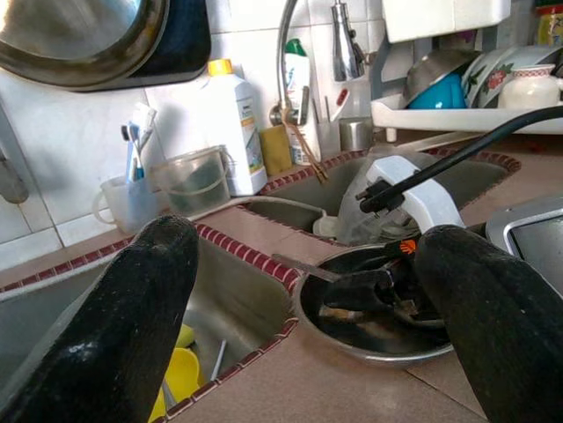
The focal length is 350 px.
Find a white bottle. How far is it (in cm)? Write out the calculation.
Position in the image: (227, 100)
Edges: (220, 60), (242, 196)
Size in the image = √((242 - 220)² + (196 - 60)²) = 138 px
Physical size ≈ 22.7 cm
Depth = focal length × physical size / size in the image = 350 × 22.7 / 138 = 57.6 cm
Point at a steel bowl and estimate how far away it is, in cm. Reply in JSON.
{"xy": [435, 66], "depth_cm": 78.0}
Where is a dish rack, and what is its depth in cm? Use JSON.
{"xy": [390, 116], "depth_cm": 78.6}
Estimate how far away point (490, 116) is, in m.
0.624
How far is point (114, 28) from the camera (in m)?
0.457
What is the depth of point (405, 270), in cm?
25.1
